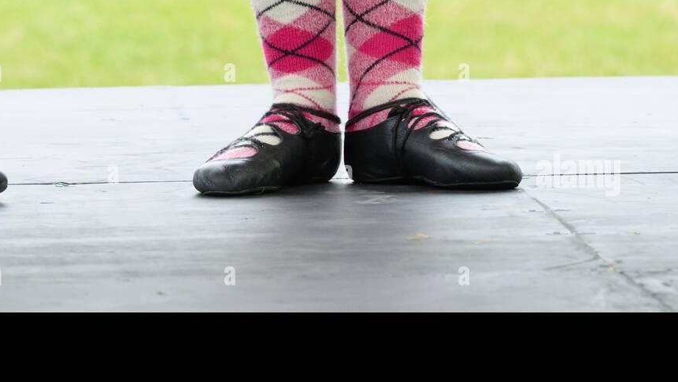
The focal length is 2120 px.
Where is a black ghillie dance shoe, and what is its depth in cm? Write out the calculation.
Position in the image: (422, 151)
Opposite edges: (345, 134), (520, 173)
Size in the image = √((520 - 345)² + (173 - 134)²) = 179 px
Real size ≈ 17.8 cm
Distance from the camera = focal length · real size / size in the image = 2120 · 17.8 / 179 = 210.8 cm
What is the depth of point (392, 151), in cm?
211.3
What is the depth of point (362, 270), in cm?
175.8
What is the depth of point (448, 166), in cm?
207.0
